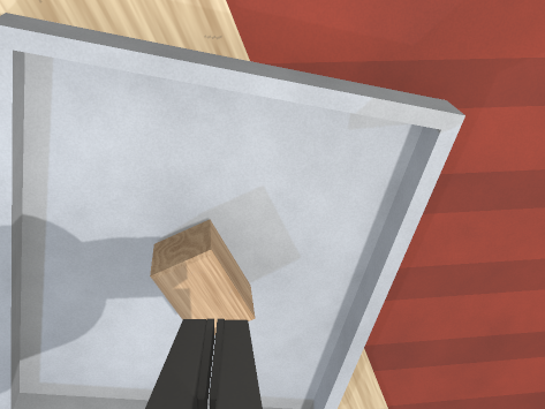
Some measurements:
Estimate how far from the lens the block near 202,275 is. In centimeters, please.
19.1

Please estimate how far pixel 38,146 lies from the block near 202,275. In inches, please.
3.0

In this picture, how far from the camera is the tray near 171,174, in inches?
7.6

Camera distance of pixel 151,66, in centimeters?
15.8

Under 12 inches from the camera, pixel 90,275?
Yes

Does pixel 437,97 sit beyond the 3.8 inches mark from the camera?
Yes

